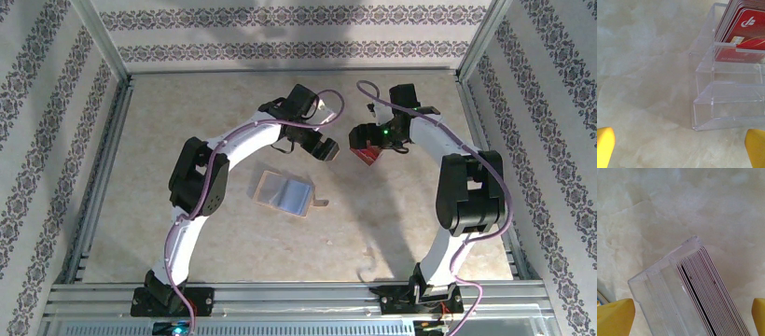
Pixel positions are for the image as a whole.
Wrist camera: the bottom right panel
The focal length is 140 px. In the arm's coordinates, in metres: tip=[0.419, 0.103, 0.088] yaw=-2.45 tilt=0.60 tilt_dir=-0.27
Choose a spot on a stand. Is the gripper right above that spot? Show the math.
Stand: at (661, 297)
Where the gripper would land: (716, 284)
Offset right in the picture ≈ -0.077 m
Offset up in the picture ≈ -0.024 m
Picture right, in the arm's axes = (cos(yaw), sin(yaw)) = (cos(-2.45), sin(-2.45)) = (-0.770, -0.638)
Picture up, in the arm's axes = (-sin(yaw), cos(yaw)) = (0.638, -0.770)
Move = offset right * picture right + offset up * picture up = -0.077 * (-0.770, -0.638) + (-0.024) * (0.638, -0.770) = (0.044, 0.068) m
New position = tip + move = (0.419, 0.103) + (0.044, 0.068) = (0.463, 0.171) m
Length of the move = sqrt(0.044^2 + 0.068^2) = 0.081 m
Lined up (within 0.02 m)? 0.081 >= 0.02, so no
